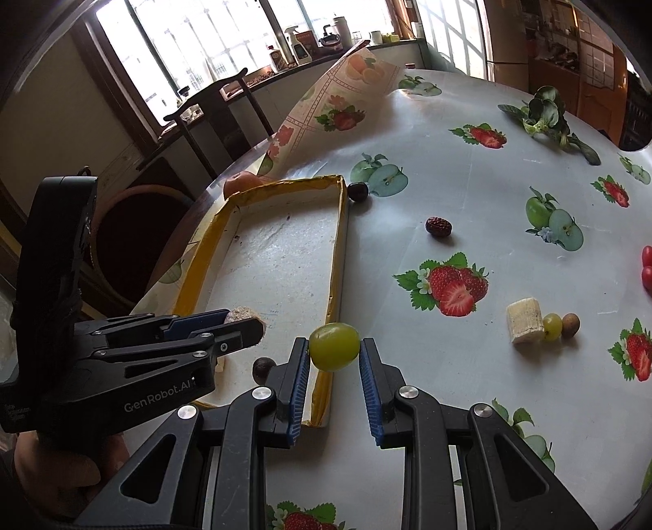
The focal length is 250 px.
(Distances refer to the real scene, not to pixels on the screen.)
Distance of pixel (424, 213) relative to pixel (430, 240)?
4.1 cm
Distance of pixel (212, 103) relative to pixel (327, 429)?
130.8 cm
Distance of pixel (485, 210) relative to pixel (289, 269)?
24.9 cm
Please report the distance between the lens and pixel (485, 210).
25.3 cm
What's the depth to pixel (327, 429)?
18.5 cm
Pick the nearer of pixel (430, 240) and pixel (212, 103).
pixel (430, 240)
